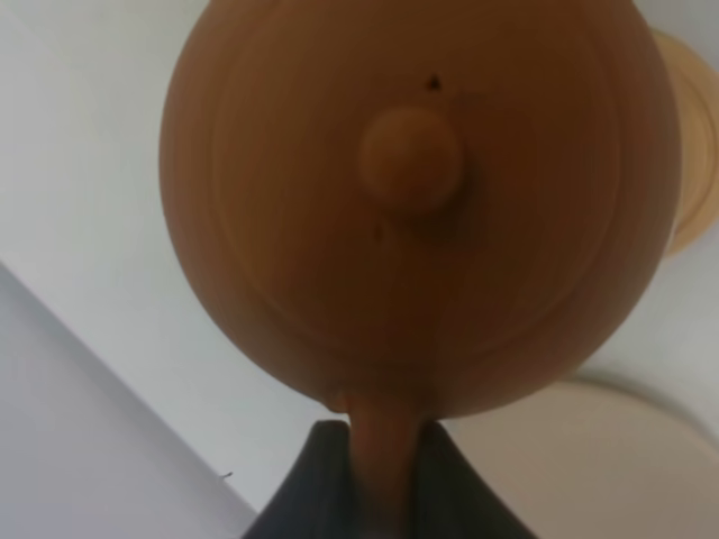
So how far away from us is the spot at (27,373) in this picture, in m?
Seen from the camera, the spot at (27,373) lies at a depth of 0.304m.

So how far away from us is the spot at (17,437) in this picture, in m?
Seen from the camera, the spot at (17,437) lies at a depth of 0.311m.

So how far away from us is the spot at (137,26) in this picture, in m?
Seen from the camera, the spot at (137,26) lies at a depth of 0.204m.

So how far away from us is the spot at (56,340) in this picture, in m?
Seen from the camera, the spot at (56,340) lies at a depth of 0.294m.

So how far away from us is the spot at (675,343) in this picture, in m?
Seen from the camera, the spot at (675,343) lies at a depth of 0.208m.

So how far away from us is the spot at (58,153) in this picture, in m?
Seen from the camera, the spot at (58,153) lies at a depth of 0.242m.

